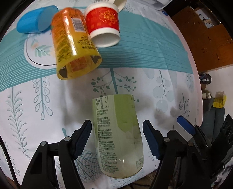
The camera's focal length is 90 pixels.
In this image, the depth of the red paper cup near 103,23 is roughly 98 millimetres.
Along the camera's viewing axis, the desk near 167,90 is 202 millimetres out.
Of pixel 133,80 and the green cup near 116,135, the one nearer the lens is the green cup near 116,135.
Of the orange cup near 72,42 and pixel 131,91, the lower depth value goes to the orange cup near 72,42.
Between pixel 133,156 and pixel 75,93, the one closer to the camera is pixel 133,156.
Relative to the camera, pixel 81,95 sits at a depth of 133 millimetres.
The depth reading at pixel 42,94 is 109 millimetres.
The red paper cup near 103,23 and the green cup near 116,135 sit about 152 millimetres from each other.
